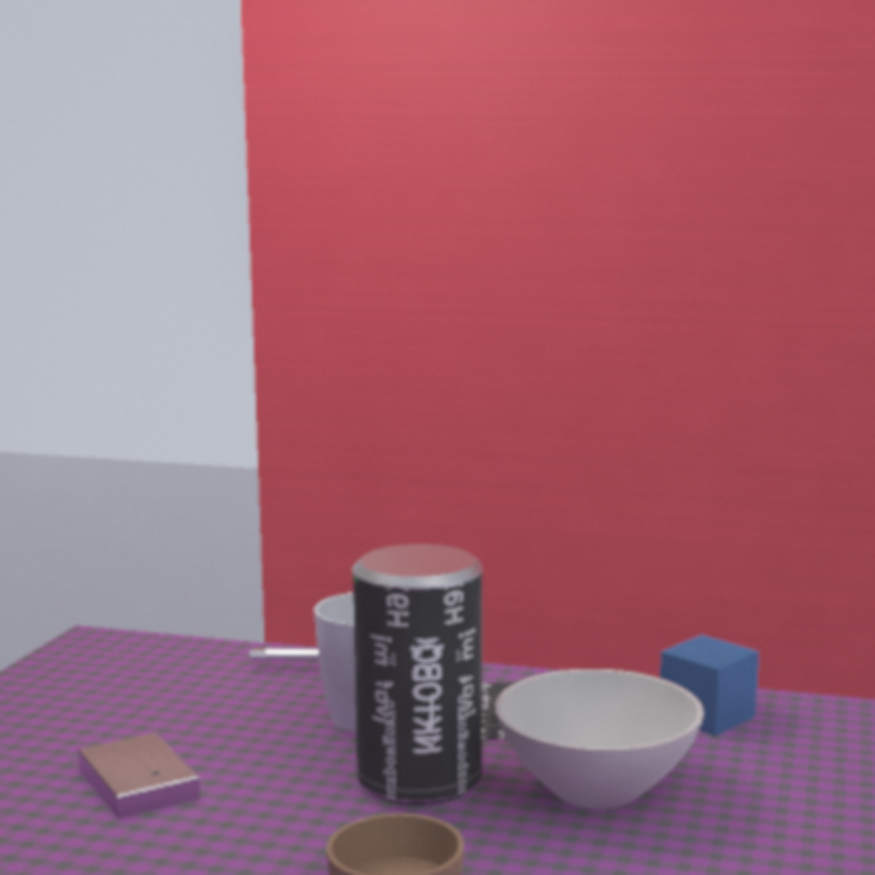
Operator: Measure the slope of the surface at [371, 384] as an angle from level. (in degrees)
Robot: 90
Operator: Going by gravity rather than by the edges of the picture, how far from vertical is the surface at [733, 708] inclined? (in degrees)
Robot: 0
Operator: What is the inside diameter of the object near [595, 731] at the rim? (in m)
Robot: 0.101
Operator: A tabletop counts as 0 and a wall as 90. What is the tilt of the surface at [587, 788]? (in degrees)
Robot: 51
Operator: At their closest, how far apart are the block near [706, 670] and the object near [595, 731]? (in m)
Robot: 0.047
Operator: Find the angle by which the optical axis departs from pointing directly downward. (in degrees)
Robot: 78
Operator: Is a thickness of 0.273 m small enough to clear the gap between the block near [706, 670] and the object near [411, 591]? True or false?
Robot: False.
